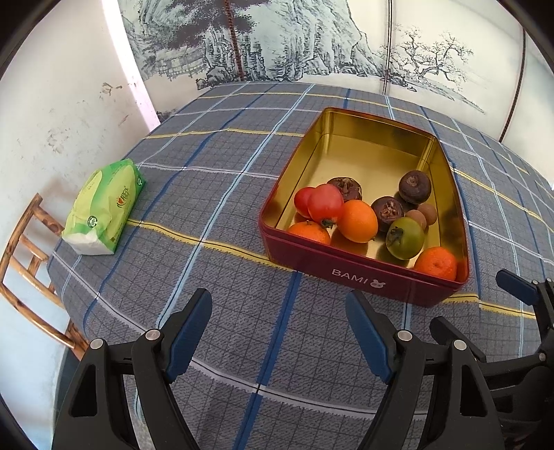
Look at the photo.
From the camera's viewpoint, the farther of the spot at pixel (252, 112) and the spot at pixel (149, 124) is the spot at pixel (149, 124).
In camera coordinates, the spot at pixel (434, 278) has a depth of 0.116 metres.
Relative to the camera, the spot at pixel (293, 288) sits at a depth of 0.176 metres.
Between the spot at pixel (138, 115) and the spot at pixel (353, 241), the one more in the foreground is the spot at pixel (353, 241).
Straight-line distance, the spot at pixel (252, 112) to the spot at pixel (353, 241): 0.339 metres.
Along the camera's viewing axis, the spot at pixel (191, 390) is 0.126 metres out.
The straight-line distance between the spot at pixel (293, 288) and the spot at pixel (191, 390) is 0.125 metres.
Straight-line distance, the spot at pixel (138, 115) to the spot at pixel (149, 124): 0.086 metres.
